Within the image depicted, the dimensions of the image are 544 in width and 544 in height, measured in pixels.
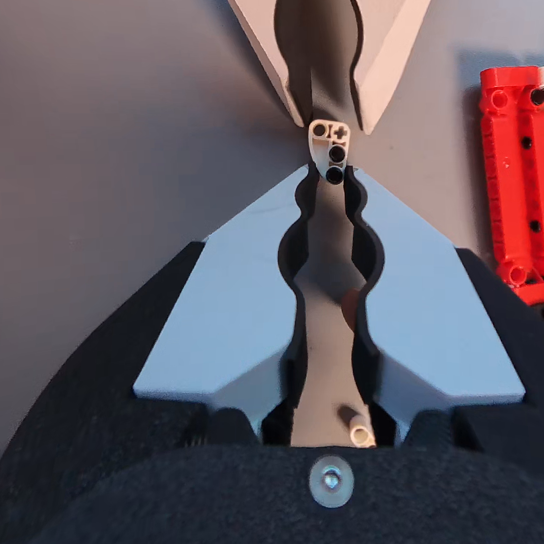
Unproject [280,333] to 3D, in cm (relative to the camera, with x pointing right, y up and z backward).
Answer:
(0.2, -1.1, -7.7)

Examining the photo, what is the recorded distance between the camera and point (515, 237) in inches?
5.26

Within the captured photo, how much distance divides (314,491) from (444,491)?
0.053 ft

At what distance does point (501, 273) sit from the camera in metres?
0.137

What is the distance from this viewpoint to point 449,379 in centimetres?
6.6

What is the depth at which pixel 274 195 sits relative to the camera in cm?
11.3

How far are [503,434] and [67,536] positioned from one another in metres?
0.057

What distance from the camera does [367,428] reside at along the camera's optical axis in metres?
0.164

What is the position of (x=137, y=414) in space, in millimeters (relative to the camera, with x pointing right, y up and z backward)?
(-20, -21, -69)

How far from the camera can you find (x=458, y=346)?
70 mm

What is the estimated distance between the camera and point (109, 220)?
0.541 feet

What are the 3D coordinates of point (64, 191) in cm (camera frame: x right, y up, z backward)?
(-7.9, 3.4, -16.5)

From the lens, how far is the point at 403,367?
0.224 ft

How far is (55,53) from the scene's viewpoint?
156 millimetres
